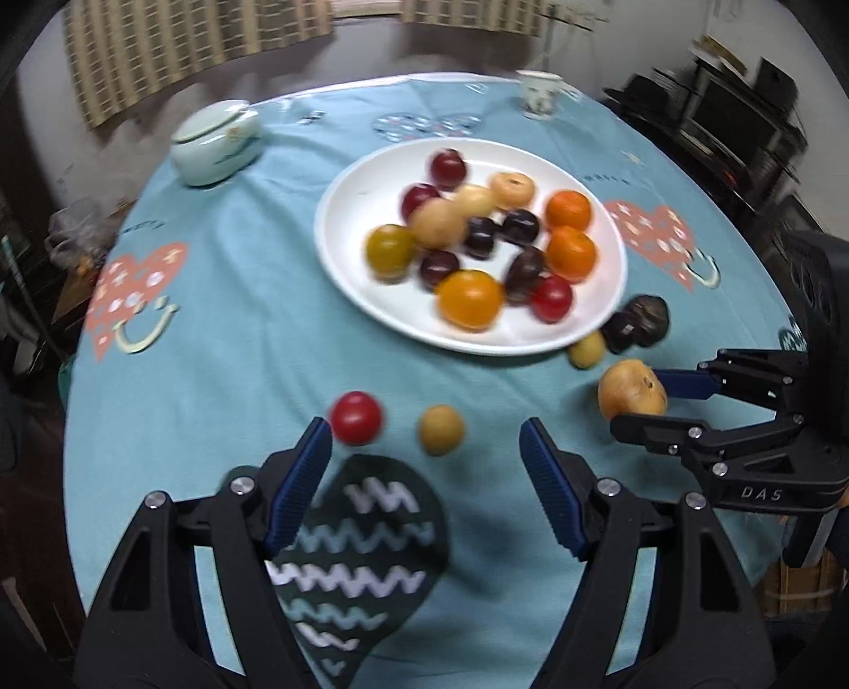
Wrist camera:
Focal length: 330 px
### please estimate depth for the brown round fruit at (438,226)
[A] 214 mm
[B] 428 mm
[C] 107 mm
A

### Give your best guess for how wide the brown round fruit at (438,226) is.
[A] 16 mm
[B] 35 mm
B

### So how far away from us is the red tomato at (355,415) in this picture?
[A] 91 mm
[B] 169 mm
B

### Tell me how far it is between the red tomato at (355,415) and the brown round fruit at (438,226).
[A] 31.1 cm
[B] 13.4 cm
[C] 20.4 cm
B

